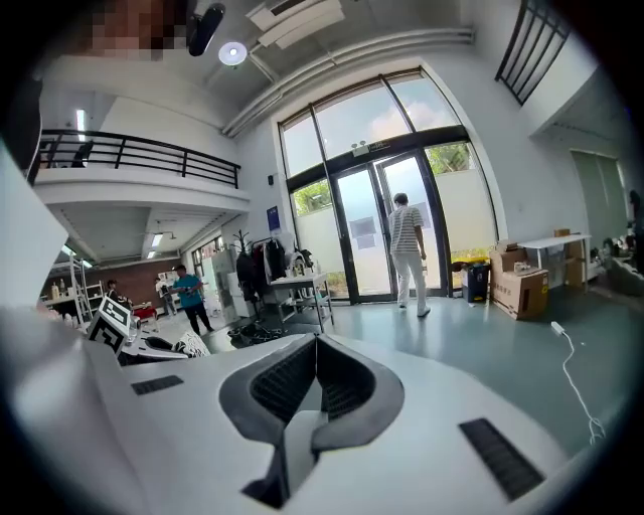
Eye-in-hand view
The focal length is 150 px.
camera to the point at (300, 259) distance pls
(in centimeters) 255.0
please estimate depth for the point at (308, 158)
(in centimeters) 280.7
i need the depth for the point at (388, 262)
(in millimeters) 2355
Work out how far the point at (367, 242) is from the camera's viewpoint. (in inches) 98.3
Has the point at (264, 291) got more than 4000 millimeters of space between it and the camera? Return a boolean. false
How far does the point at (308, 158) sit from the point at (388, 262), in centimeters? 258.0
